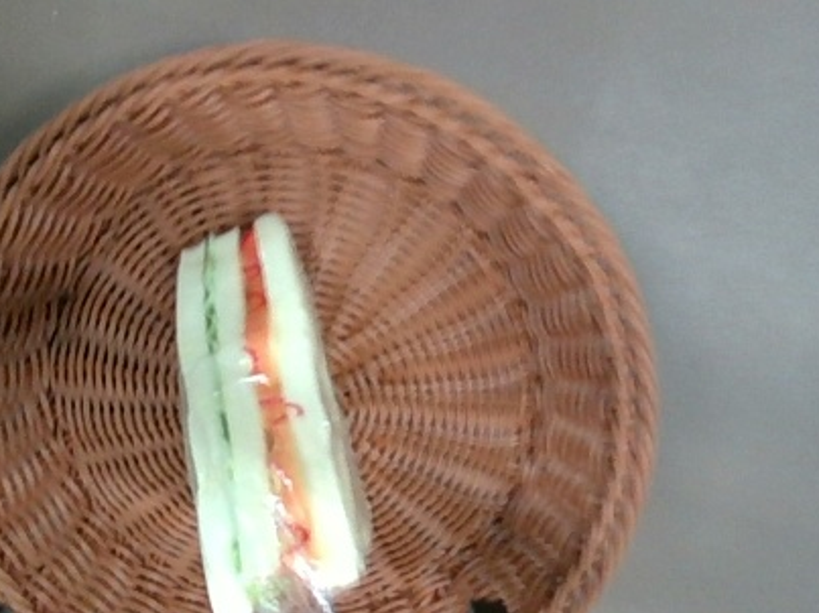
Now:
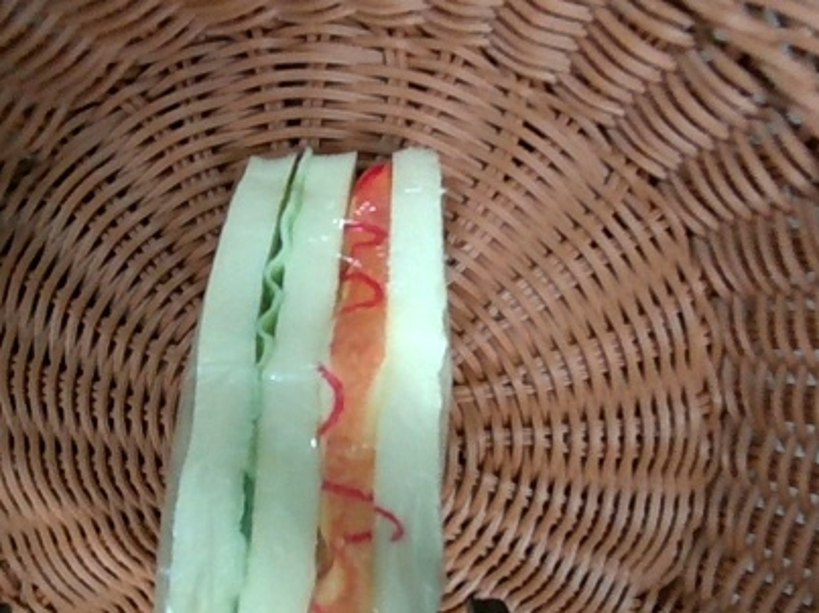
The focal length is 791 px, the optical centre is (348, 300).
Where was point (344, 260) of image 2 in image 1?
[244, 288]
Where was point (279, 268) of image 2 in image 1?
[210, 306]
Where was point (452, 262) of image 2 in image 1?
[315, 269]
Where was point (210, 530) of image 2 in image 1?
[208, 444]
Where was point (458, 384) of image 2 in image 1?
[351, 338]
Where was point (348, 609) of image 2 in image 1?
[284, 455]
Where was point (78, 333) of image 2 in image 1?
[122, 385]
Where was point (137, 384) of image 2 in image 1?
[166, 403]
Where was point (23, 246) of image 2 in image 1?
[74, 345]
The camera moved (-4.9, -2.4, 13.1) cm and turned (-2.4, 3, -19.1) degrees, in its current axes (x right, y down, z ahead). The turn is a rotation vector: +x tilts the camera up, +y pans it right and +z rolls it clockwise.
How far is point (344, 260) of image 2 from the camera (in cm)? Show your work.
Match in image 1: (244, 288)
Lens distortion: small
Corrected for the turn = (244, 288) rotated by (2.4, -3, 19.1) degrees = (217, 215)
Shift in x = 217 − 344 = -127 px
Pixels from centre = 217 − 348 = -131 px
Depth = (focal length × move right − pixels from centre × move ahead) ÷ shift = (791 × (-4.9) − (-131) × 13.1) ÷ (-127) = (-3875.9 − (-1716.1)) ÷ (-127) = -2159.8 ÷ (-127) = 17.0 cm
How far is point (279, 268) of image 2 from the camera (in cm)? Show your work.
Match in image 1: (210, 306)
Lens distortion: small
Corrected for the turn = (210, 306) rotated by (2.4, -3, 19.1) degrees = (179, 220)
Shift in x = 179 − 279 = -100 px
Pixels from centre = 179 − 348 = -169 px
Depth = (focal length × move right − pixels from centre × move ahead) ÷ shift = (791 × (-4.9) − (-169) × 13.1) ÷ (-100) = (-3875.9 − (-2213.9)) ÷ (-100) = -1662 ÷ (-100) = 16.6 cm
